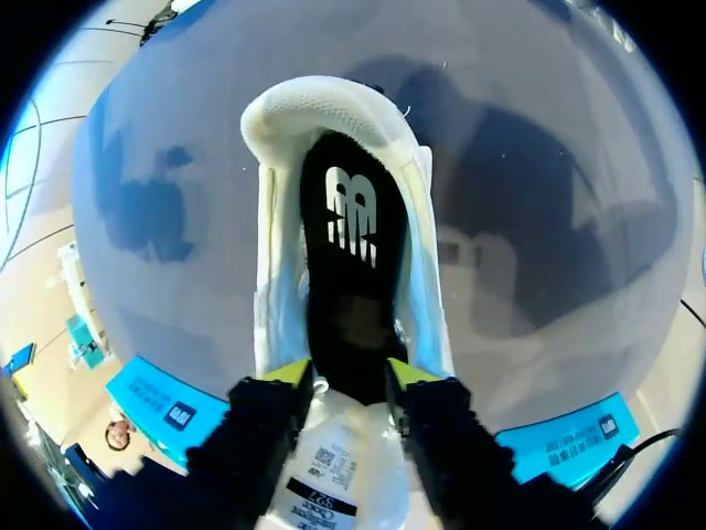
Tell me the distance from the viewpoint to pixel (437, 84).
12.2 cm.
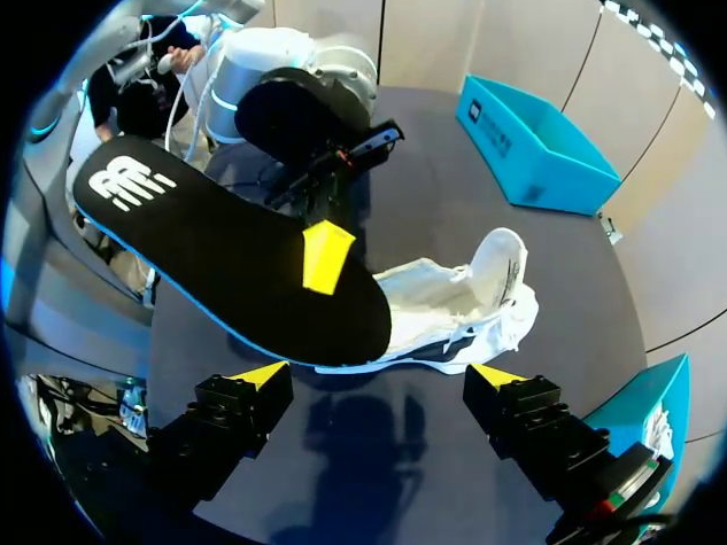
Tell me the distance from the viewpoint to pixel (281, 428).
22.8 cm.
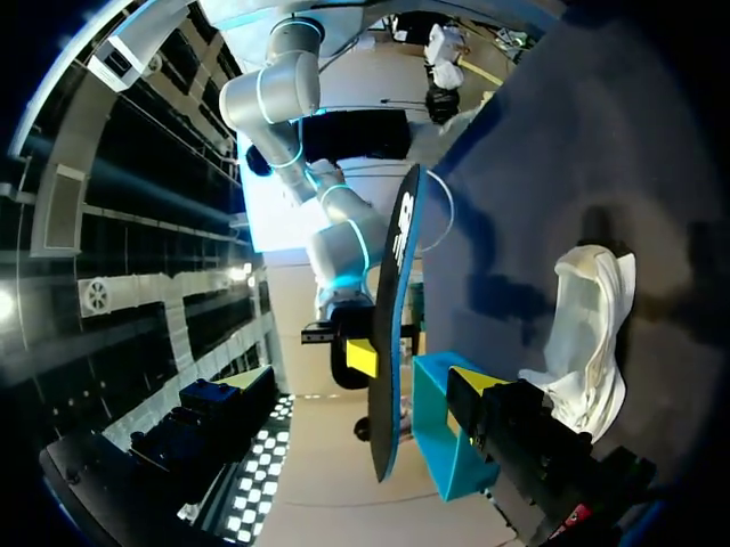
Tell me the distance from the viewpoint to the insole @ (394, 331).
13.9 cm.
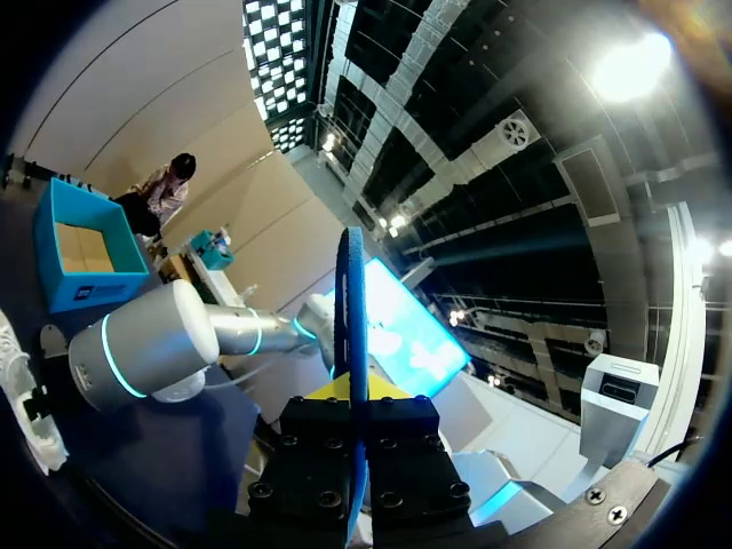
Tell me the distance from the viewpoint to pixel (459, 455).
43.8 cm.
